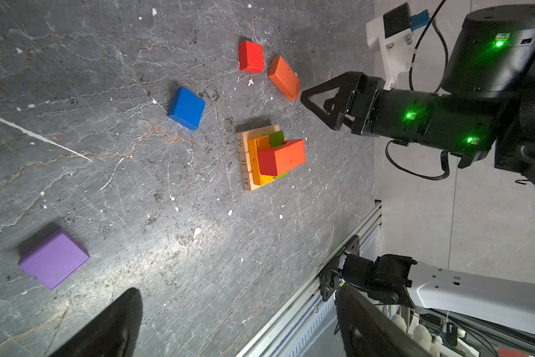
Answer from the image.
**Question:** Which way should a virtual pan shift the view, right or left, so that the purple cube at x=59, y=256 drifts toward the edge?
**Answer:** right

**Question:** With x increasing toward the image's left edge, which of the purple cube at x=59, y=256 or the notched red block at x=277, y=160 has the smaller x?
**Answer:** the notched red block

